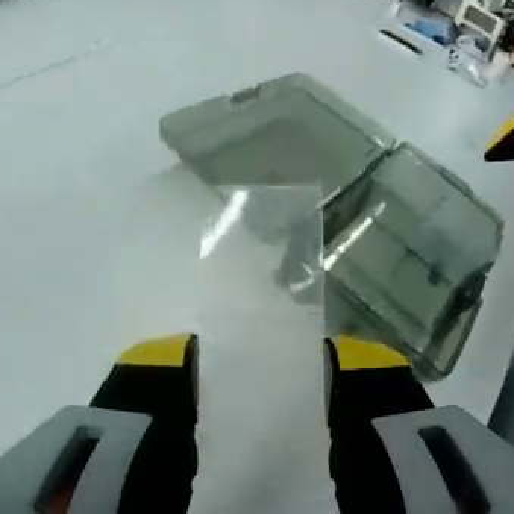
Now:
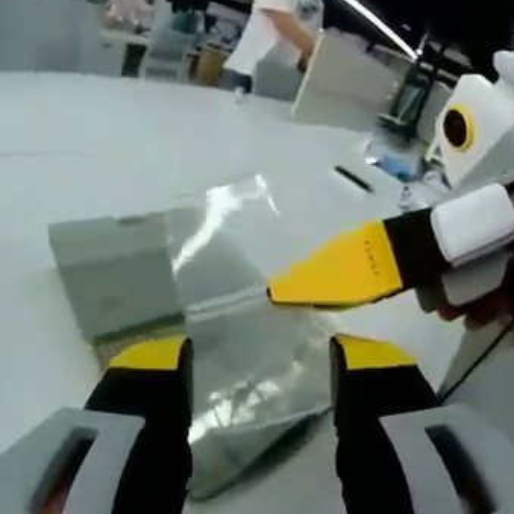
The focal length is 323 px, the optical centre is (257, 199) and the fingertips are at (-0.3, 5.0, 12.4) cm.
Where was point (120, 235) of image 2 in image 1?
[236, 113]
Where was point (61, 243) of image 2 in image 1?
[178, 132]
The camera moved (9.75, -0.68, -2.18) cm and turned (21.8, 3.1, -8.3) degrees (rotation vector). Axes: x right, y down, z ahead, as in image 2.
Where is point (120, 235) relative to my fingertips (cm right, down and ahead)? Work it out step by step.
Same point in image 1: (236, 113)
Lens distortion: too large to triangulate
Estimated depth ≈ 27.6 cm
Right of the camera ≈ -12.5 cm
Down from the camera ≈ 3.3 cm
From the fingertips = (right, down, depth) - fingertips = (-12.5, 3.3, 27.6) - (-0.3, 5.0, 12.4) = (-12.2, -1.7, 15.2) cm
Between the fingers? no
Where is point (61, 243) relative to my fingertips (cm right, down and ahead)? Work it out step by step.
Same point in image 1: (178, 132)
Lens distortion: too large to triangulate
Estimated depth ≈ 23.3 cm
Right of the camera ≈ -16.4 cm
Down from the camera ≈ 3.7 cm
From the fingertips = (right, down, depth) - fingertips = (-16.4, 3.7, 23.3) - (-0.3, 5.0, 12.4) = (-16.1, -1.3, 10.9) cm
Between the fingers? no
